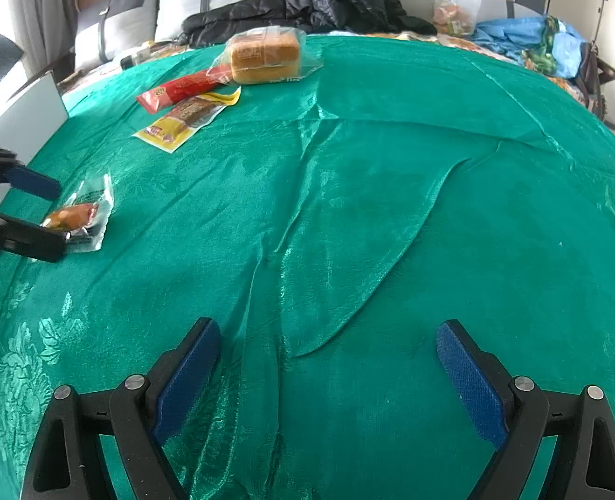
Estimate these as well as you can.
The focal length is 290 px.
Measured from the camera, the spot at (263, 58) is twenty-four centimetres away.
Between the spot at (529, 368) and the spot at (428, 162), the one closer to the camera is the spot at (529, 368).
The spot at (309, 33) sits sixty-nine centimetres from the camera.
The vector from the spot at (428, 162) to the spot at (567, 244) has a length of eleven centimetres.
